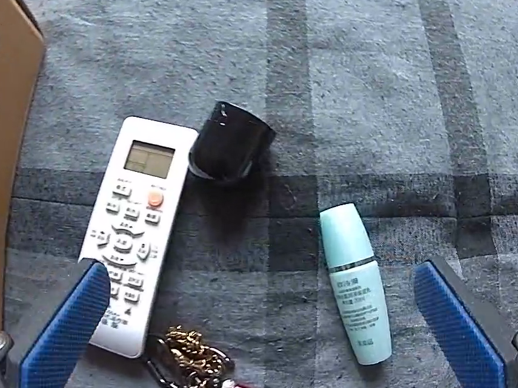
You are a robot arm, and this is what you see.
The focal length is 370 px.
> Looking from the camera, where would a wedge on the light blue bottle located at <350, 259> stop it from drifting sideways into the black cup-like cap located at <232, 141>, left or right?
left
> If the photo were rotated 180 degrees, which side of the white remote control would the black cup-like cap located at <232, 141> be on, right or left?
left
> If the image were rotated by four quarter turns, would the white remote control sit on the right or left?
left
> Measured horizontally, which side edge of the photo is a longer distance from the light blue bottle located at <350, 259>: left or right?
left
